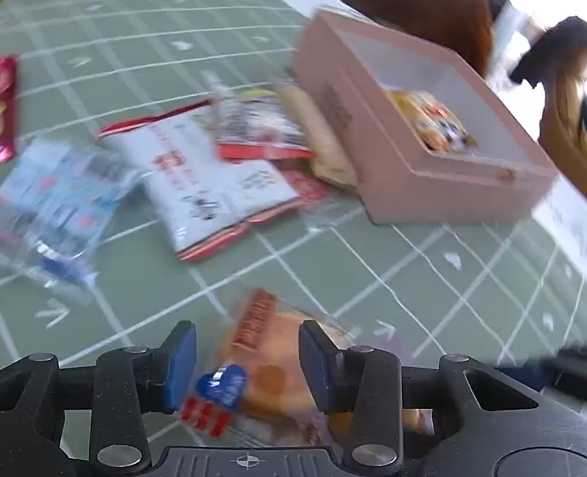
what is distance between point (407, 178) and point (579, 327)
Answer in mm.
242
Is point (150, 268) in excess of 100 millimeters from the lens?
Yep
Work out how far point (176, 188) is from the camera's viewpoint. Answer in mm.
235
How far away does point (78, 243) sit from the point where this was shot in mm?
192
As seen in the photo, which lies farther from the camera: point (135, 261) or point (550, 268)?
point (550, 268)
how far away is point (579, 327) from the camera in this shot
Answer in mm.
337
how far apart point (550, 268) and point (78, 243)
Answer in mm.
403
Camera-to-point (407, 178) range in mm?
273
